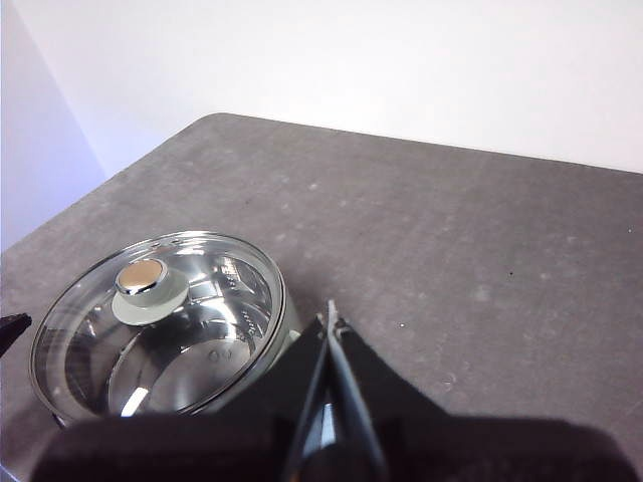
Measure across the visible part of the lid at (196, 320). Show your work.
Actual span ≈ 24.1 cm
Opposite edges: (37, 332), (282, 314)
Apparent span = √((282 - 37)² + (332 - 314)²) = 246 px
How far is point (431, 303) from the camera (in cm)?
57.7
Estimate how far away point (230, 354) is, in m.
0.56
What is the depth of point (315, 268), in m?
0.66
